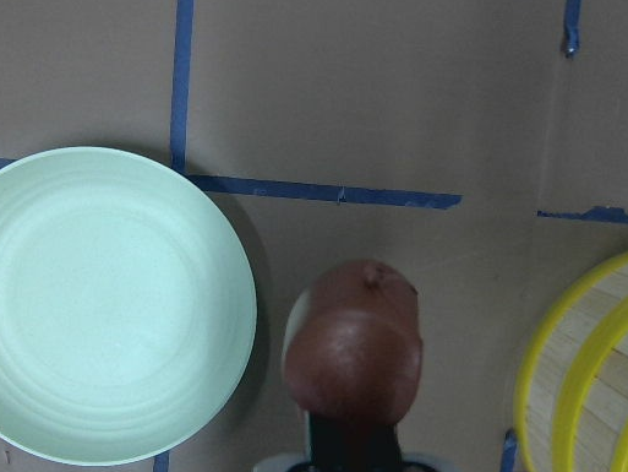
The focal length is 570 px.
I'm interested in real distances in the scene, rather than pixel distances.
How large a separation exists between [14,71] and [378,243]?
256 millimetres

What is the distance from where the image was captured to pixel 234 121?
363 mm

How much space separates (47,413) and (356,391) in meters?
0.296

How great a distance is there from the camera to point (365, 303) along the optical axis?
6.25 inches

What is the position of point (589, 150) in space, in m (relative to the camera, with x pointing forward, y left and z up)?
(0.380, -0.183, 0.057)

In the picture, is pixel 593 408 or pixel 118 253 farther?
pixel 118 253

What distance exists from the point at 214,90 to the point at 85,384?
211 millimetres

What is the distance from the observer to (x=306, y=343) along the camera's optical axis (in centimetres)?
15.7

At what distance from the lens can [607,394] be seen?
0.304 metres

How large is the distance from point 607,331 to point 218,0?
0.998 ft

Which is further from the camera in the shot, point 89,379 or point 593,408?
point 89,379

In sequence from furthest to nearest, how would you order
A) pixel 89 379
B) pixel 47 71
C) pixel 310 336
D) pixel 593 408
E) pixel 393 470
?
pixel 89 379, pixel 47 71, pixel 593 408, pixel 310 336, pixel 393 470

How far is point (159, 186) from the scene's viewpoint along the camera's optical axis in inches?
13.76

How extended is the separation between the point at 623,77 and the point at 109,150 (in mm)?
331

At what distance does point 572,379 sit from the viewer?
33.5 centimetres

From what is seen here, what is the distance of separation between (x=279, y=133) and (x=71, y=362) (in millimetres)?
204

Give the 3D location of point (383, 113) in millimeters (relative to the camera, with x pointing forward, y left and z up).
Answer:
(368, -45, 79)

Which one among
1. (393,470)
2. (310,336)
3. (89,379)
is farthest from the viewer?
(89,379)

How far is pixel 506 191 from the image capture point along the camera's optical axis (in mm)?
380

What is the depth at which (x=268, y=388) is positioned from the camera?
1.272ft

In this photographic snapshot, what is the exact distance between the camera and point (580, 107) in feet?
1.234

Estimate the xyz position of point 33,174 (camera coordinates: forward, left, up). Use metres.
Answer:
(0.341, 0.170, 0.037)

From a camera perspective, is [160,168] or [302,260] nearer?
[160,168]
